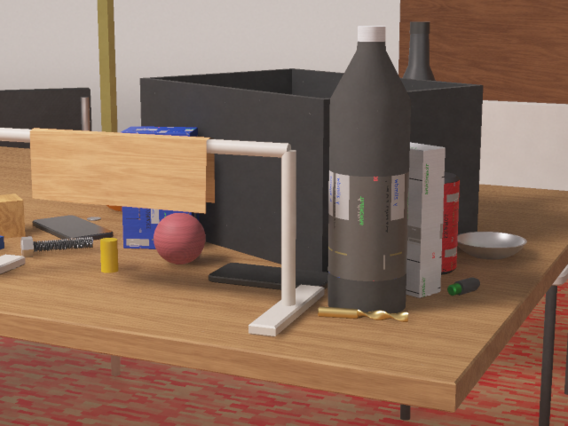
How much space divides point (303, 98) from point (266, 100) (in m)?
0.072

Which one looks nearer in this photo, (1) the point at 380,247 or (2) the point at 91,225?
(1) the point at 380,247

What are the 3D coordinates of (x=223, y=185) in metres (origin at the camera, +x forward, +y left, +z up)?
(1.447, 0.083, 0.038)

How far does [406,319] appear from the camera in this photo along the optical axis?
1.136 metres

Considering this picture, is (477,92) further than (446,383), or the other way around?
(477,92)

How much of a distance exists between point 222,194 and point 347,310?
0.365 m

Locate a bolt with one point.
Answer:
[52, 245]

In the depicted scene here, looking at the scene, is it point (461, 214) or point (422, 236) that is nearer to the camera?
point (422, 236)

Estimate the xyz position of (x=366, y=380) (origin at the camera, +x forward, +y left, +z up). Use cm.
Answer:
(100.1, -7.8, -15.8)

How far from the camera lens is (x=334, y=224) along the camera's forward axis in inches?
45.68

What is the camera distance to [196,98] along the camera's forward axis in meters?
1.466

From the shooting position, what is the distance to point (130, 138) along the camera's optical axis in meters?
1.179

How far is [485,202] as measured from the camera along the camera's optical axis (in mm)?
1770

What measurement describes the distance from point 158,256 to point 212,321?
293 millimetres

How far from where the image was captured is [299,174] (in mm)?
1323

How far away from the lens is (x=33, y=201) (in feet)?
5.815

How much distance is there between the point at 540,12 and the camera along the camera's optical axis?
4992mm

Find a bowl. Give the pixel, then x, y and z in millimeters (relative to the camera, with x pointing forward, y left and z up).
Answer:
(490, 240), at (1455, -283, -38)

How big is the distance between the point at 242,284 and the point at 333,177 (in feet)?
0.665
